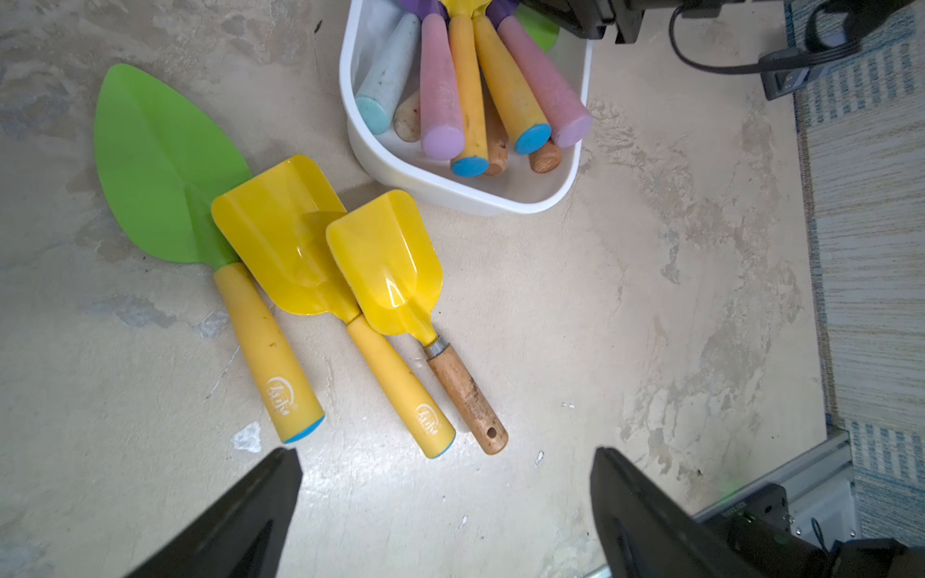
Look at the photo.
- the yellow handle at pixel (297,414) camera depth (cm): 17.6
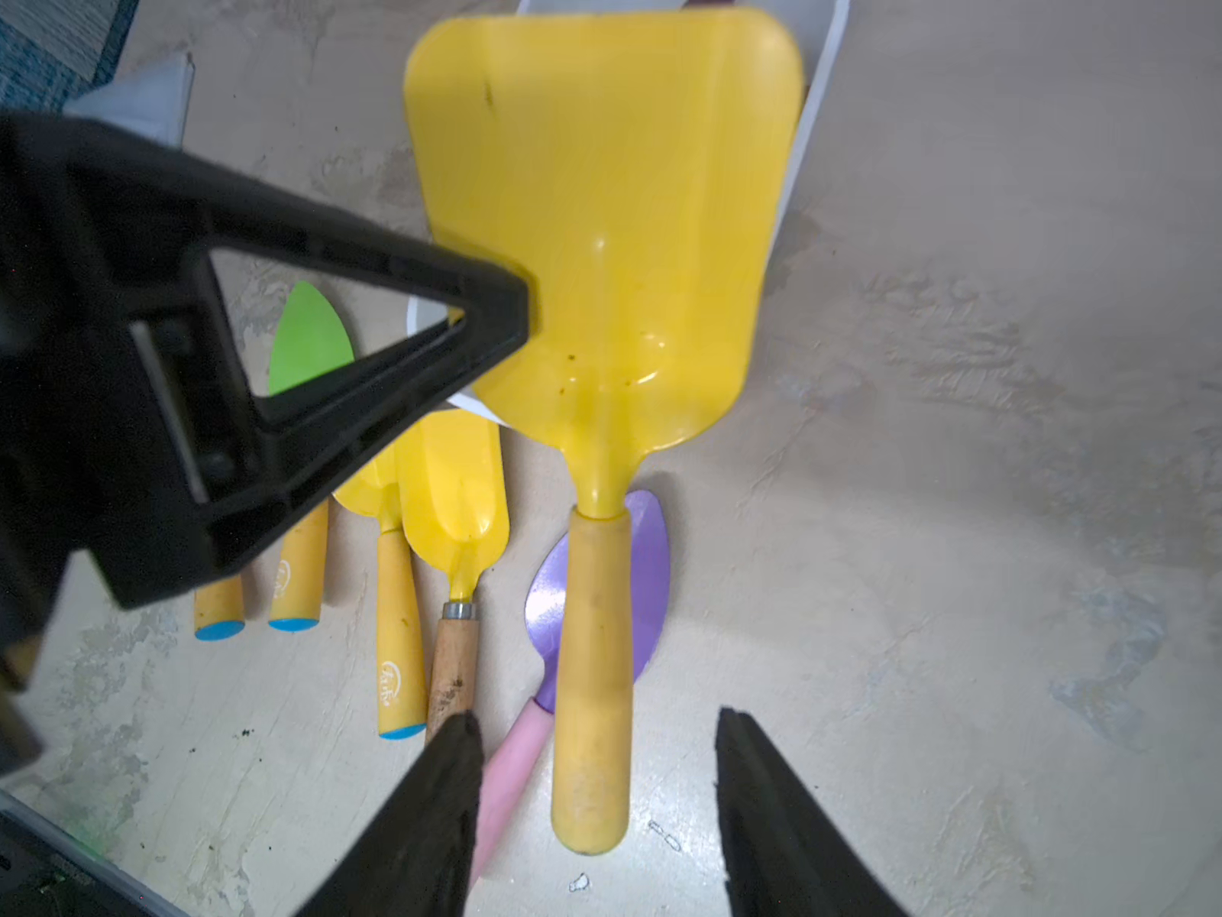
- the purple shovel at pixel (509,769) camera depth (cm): 25.6
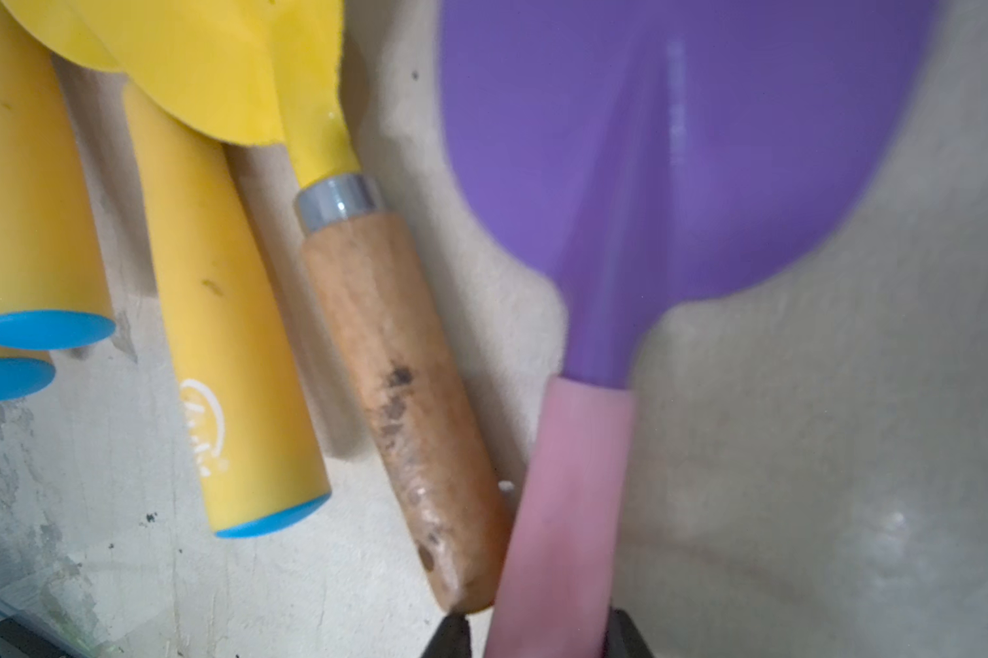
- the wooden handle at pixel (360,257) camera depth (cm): 8.5
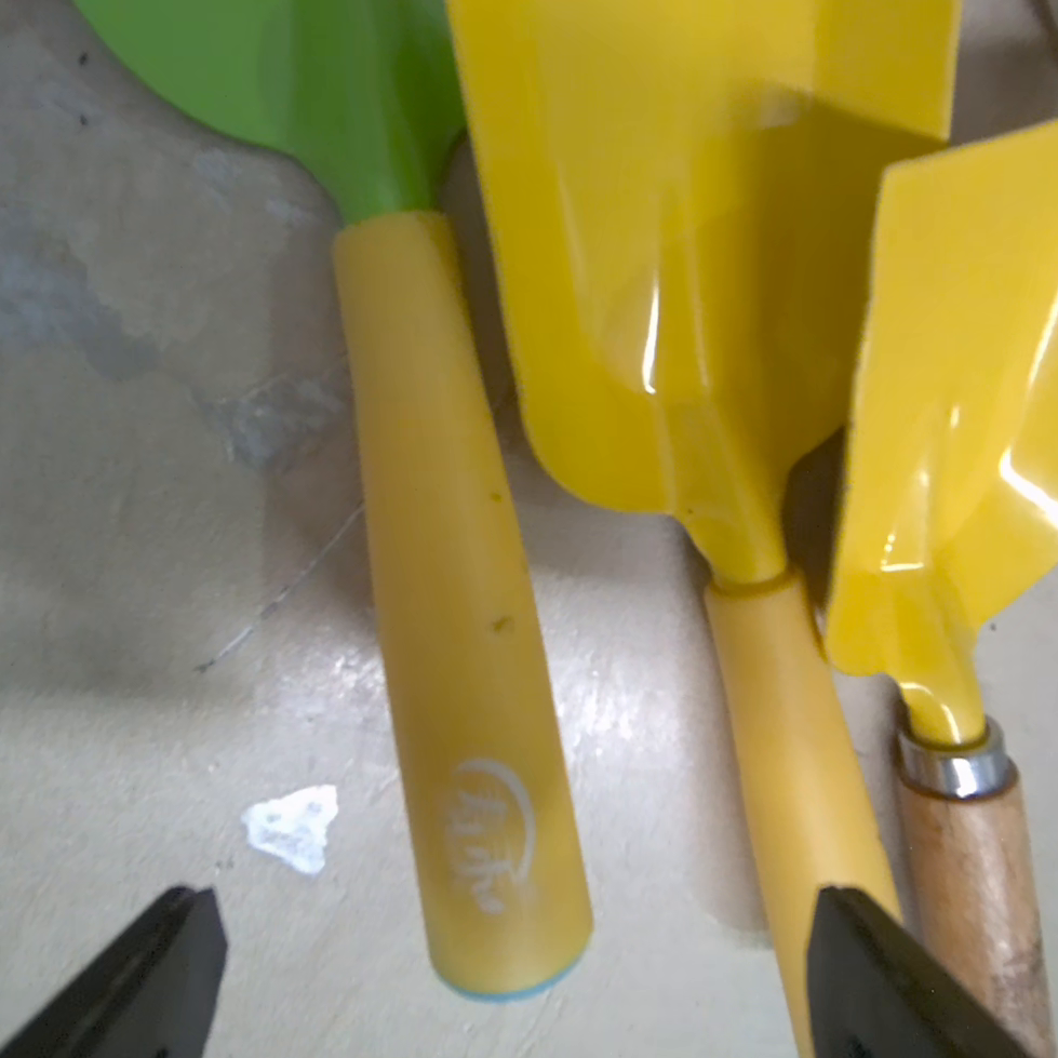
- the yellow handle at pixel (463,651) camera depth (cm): 9.5
